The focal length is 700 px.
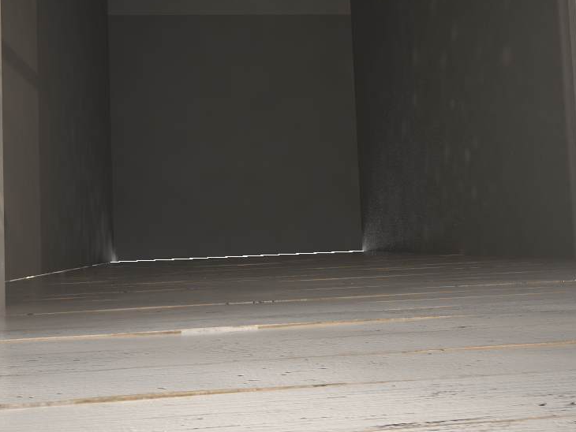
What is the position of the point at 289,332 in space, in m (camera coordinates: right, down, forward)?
(0.00, 0.18, 1.06)

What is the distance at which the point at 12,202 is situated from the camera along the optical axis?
11.4 feet

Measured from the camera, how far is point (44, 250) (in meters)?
4.14

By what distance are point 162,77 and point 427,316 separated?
21.9 feet

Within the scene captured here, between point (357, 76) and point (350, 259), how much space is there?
3457mm

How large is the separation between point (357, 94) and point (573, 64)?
4336mm

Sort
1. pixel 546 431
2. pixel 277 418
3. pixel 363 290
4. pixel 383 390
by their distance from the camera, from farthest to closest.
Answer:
pixel 363 290
pixel 383 390
pixel 277 418
pixel 546 431

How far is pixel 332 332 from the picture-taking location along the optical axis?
1.04m

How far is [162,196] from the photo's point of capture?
7370 mm

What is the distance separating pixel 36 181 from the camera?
3994 millimetres

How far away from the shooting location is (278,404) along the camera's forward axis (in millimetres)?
595

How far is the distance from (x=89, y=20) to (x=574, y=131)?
4.43m

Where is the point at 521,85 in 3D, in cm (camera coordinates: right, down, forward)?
(123, -69, 366)

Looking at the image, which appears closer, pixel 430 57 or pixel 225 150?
pixel 430 57

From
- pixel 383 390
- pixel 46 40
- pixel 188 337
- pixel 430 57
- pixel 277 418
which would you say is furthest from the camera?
pixel 430 57

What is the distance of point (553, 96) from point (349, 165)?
432cm

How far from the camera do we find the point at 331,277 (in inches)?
99.2

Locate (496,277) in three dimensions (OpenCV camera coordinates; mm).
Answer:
(638, 187, 2141)

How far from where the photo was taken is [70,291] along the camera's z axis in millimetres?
2331

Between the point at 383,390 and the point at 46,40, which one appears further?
the point at 46,40

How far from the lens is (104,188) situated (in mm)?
6731

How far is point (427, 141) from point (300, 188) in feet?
8.18
